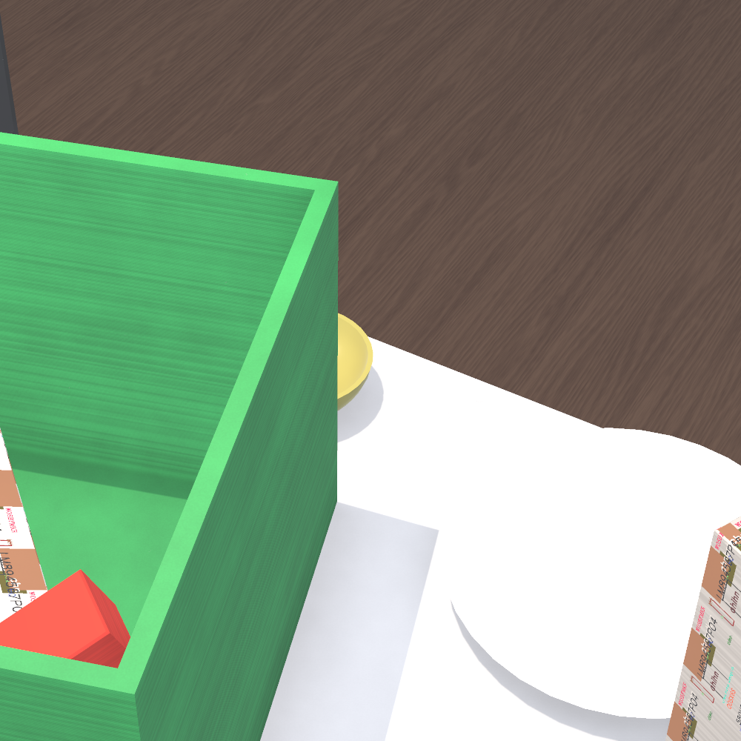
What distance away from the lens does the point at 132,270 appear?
32.94 inches

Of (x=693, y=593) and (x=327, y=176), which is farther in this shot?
(x=327, y=176)

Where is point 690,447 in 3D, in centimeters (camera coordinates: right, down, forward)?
(18.1, 4.3, 94.6)

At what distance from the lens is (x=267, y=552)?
75.7 cm

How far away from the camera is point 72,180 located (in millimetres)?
806

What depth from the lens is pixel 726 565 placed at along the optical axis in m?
0.659

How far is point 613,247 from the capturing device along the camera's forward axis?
2.610 m

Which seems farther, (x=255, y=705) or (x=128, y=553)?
(x=128, y=553)

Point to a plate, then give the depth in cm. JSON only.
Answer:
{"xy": [590, 562], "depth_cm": 89.7}

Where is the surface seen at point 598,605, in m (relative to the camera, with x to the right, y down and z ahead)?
(0.119, 0.123, 0.876)

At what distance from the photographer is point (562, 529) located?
91.4cm

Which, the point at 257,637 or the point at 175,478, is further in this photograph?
the point at 175,478

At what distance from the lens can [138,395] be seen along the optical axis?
0.897m

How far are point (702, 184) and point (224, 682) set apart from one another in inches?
85.00

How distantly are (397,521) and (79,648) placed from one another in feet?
0.903

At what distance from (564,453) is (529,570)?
82 millimetres

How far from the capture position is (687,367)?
2.410m

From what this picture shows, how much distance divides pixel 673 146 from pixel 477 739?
2121 millimetres
